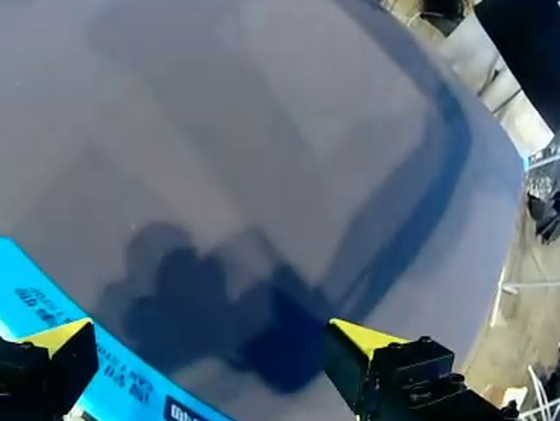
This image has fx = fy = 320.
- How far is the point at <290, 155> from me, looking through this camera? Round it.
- 36 centimeters
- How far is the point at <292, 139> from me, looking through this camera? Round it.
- 37 centimeters
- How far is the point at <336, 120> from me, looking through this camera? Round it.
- 39 centimeters
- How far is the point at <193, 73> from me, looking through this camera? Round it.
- 35 centimeters
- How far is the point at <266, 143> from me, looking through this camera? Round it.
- 36 centimeters
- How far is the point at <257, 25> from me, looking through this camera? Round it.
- 39 centimeters
